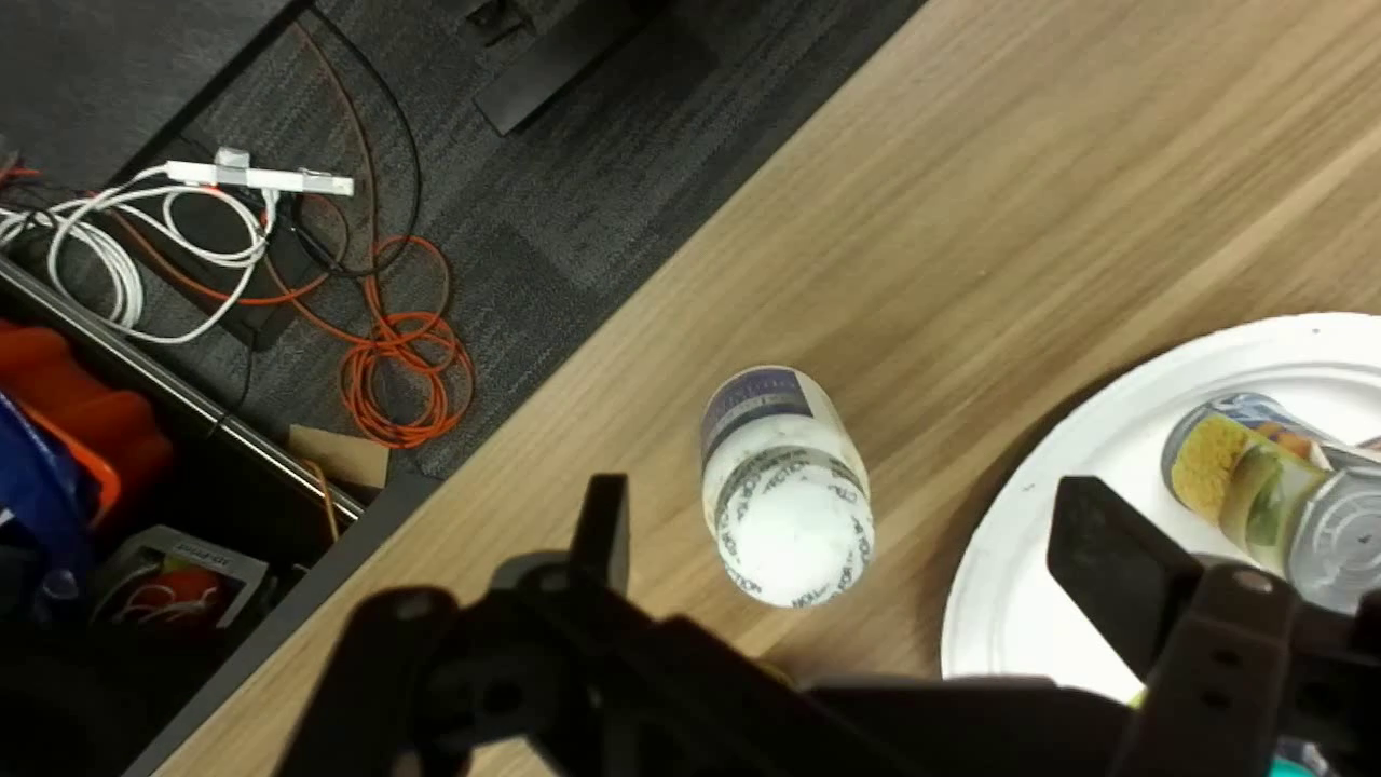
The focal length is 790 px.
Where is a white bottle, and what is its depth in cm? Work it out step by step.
Location: (783, 476)
Edges: (702, 495), (866, 477)
Span in the image = sqrt((866 - 702)**2 + (495 - 477)**2) = 165 px
Actual span ~ 4.3 cm
Distance = focal length * actual span / span in the image = 790 * 4.3 / 165 = 20.6 cm
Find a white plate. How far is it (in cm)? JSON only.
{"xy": [1301, 357], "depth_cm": 24.6}
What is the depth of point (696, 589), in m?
0.295
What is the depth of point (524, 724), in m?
0.115
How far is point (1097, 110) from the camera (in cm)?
24.5
